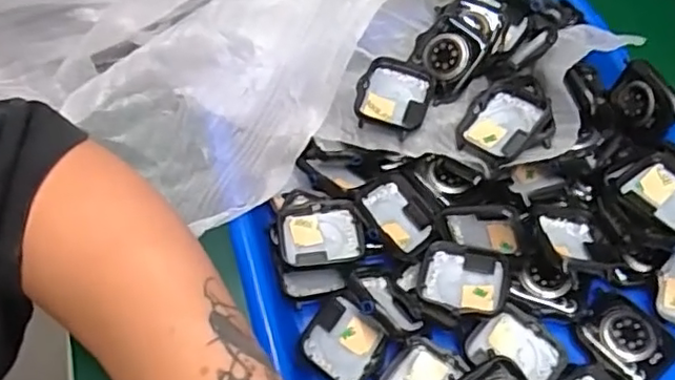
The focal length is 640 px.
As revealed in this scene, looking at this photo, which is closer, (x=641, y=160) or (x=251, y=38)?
(x=641, y=160)

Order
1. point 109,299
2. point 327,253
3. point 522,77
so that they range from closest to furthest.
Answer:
point 109,299 → point 327,253 → point 522,77

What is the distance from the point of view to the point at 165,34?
36.1 centimetres

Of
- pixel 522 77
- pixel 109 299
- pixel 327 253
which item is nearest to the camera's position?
pixel 109 299

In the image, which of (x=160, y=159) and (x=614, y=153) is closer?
(x=614, y=153)

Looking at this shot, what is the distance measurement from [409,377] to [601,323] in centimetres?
9.7

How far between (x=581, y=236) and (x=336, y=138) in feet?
0.45

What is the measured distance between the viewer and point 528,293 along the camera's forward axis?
31.9 centimetres

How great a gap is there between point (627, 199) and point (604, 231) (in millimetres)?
20

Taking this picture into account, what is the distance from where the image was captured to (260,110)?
35.3 cm

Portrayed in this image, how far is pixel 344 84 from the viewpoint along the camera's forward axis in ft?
1.19

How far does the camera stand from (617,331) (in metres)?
0.31

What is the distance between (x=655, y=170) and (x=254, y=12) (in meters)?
0.23

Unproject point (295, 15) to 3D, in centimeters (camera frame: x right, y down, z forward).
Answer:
(-2.3, -9.7, 35.6)

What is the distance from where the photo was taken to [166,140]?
0.37 metres

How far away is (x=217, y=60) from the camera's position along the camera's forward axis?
0.37 m

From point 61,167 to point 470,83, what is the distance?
0.22 meters

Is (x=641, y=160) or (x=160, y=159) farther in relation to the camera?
(x=160, y=159)

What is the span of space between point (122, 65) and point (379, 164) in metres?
0.15

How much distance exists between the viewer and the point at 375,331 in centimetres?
32.4

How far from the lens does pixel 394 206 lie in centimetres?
34.3

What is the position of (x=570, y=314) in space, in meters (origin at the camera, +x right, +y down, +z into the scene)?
(0.113, 0.060, 0.311)

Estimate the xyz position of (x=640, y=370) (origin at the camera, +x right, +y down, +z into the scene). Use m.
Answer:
(0.142, 0.084, 0.300)
